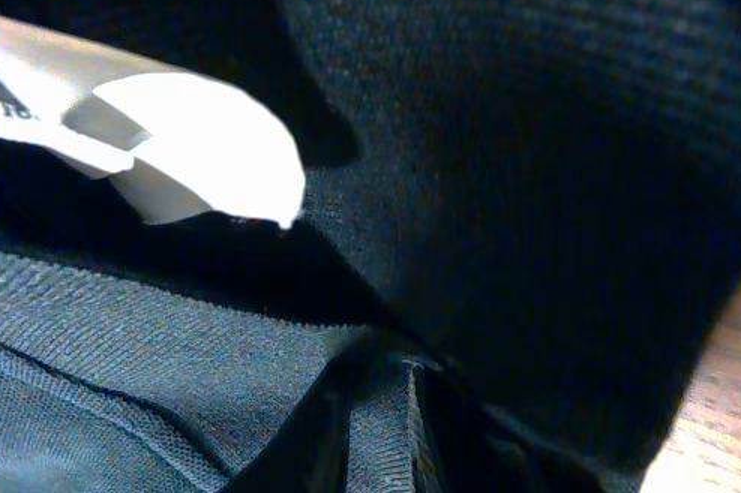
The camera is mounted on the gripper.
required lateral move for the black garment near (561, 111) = right
